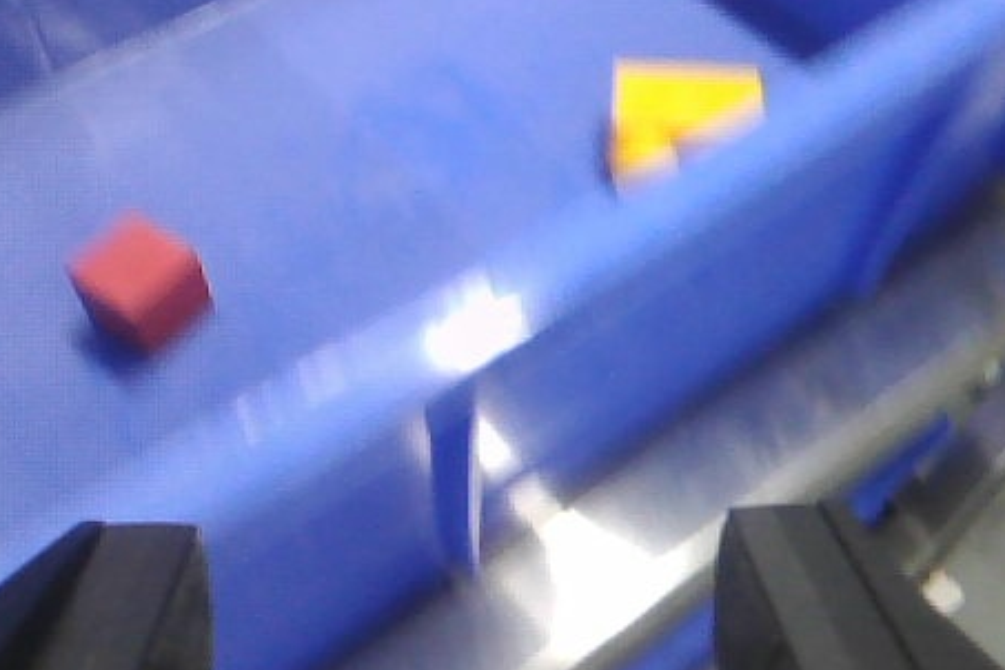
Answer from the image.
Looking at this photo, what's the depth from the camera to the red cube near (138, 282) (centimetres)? The depth is 40.7 centimetres.
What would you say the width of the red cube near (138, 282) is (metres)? Something like 0.047 metres.
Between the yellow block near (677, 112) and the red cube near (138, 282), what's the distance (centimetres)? It comes to 22.9 centimetres.
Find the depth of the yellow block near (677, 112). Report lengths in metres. I'd say 0.459 metres.
